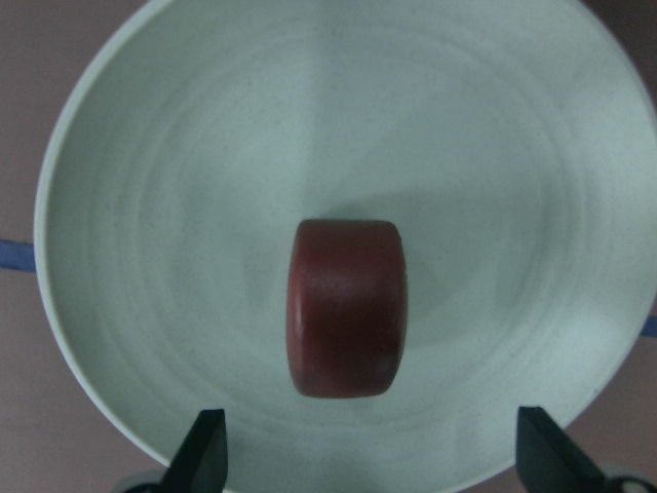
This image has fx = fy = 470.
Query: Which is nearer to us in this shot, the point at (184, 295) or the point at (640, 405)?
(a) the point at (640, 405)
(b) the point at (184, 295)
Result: b
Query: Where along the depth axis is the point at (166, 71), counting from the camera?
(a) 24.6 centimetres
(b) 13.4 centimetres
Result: b
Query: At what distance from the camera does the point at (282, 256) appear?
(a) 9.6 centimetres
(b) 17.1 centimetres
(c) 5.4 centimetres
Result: b
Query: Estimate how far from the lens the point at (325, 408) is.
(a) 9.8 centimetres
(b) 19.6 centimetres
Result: b
